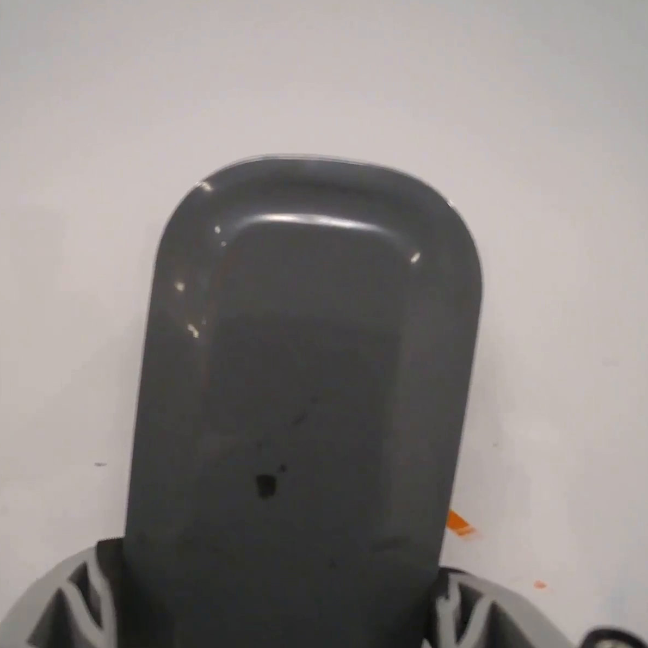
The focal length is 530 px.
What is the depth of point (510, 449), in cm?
10.5
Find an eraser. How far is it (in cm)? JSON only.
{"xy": [300, 446], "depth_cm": 9.4}
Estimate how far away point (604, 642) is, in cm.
7.3
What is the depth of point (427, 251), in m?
0.089
